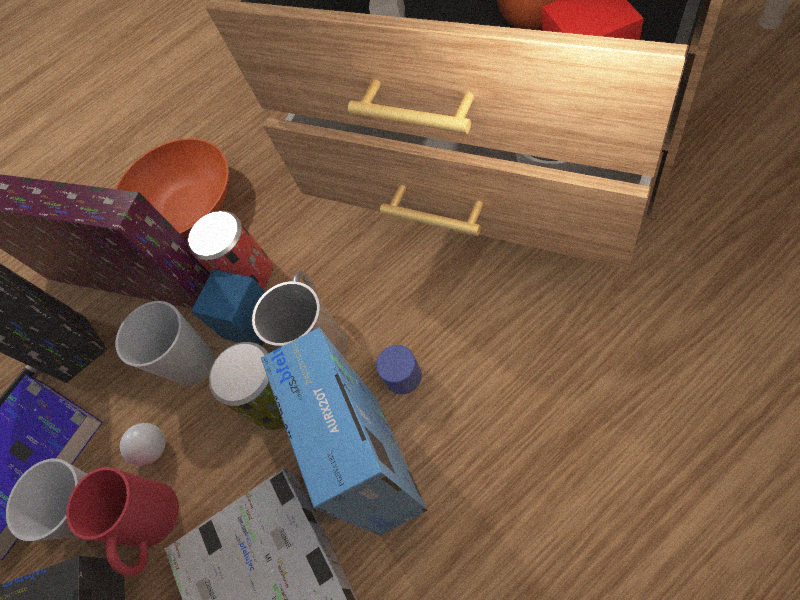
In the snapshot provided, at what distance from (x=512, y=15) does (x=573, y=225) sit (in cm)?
19.8

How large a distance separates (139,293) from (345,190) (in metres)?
0.381

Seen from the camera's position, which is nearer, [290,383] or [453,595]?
[290,383]

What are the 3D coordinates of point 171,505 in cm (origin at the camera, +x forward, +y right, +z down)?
(67.7, -26.8, 24.1)

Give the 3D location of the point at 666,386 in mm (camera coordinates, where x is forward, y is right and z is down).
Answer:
(636, 293, 95)

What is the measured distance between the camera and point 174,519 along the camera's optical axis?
68.0 centimetres

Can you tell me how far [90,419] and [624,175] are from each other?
71.3cm

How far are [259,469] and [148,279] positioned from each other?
0.289m

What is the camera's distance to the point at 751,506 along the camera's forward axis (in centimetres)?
56.7

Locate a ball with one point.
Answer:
[142,444]

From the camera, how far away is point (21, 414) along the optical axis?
76.2cm

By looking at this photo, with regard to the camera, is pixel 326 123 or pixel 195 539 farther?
pixel 326 123

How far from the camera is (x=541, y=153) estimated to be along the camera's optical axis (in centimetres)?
48.0

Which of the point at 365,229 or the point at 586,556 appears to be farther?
the point at 365,229

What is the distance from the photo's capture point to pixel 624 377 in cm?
65.0

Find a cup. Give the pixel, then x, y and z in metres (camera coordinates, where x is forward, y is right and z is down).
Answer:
(42, 501), at (0.681, -0.421, 0.237)

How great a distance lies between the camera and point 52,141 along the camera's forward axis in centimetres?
106.6

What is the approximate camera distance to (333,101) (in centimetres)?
53.0

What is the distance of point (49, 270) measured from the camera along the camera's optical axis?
858 millimetres
